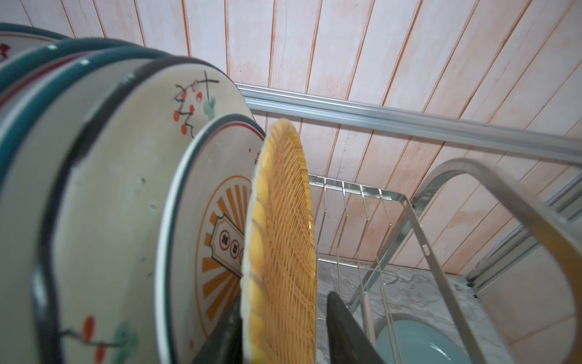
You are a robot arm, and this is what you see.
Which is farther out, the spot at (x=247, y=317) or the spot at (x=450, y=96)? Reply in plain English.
The spot at (x=450, y=96) lies farther out.
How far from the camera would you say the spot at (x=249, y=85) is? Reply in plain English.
Approximately 36.4 centimetres.
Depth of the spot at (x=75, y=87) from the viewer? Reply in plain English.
About 6.8 centimetres from the camera.
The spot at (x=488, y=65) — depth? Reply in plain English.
It's about 32.0 centimetres away.
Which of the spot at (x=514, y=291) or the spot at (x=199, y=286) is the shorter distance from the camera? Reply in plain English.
The spot at (x=199, y=286) is closest.
